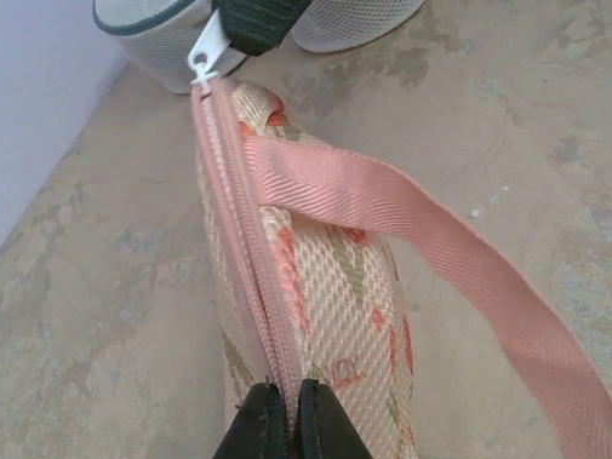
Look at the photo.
Length of the straight line joining the surface at column 142, row 445 and the surface at column 315, row 1? (in mm) Answer: about 421 mm
The surface at column 304, row 3 is how far from the camera? (in mm) Answer: about 128 mm
Which object, the surface at column 315, row 1 or the surface at column 550, row 121, has more distance to the camera? Answer: the surface at column 315, row 1
